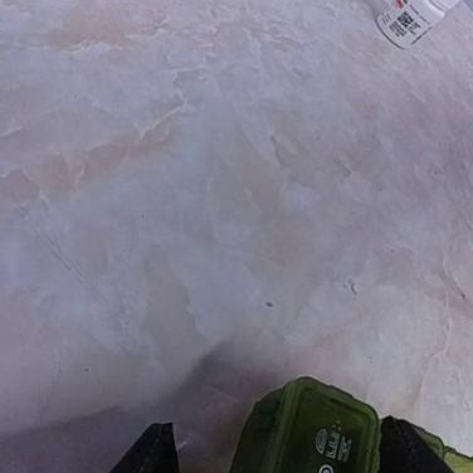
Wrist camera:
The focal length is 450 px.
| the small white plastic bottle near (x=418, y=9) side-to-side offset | 10 centimeters right. |
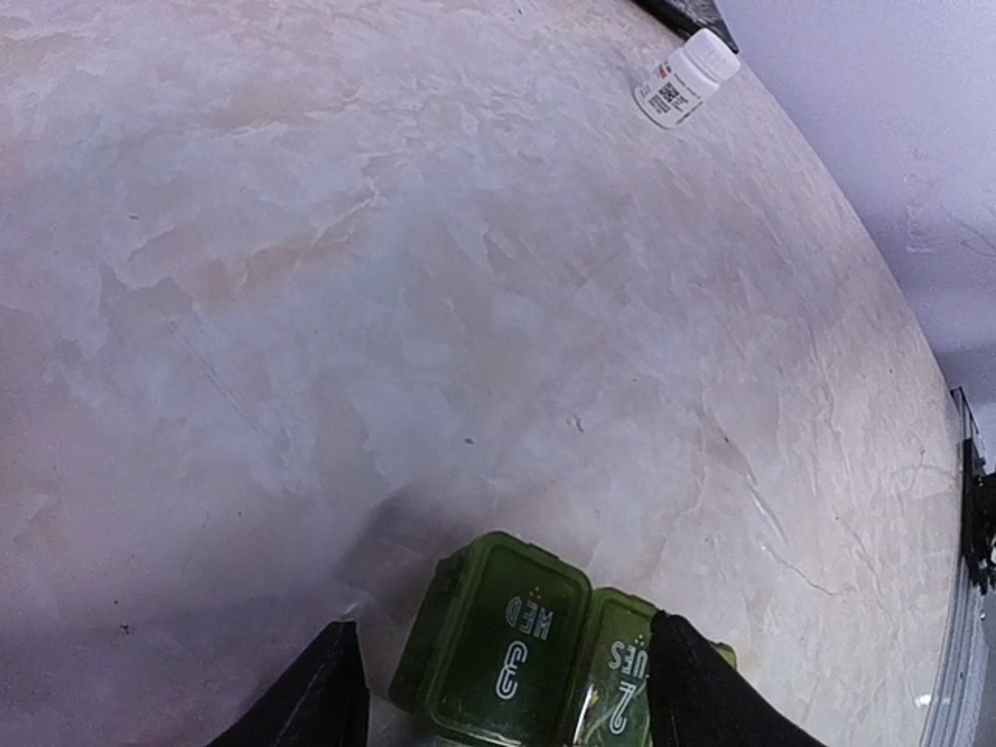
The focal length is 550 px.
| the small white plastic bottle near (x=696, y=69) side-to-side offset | 10 centimeters right. |
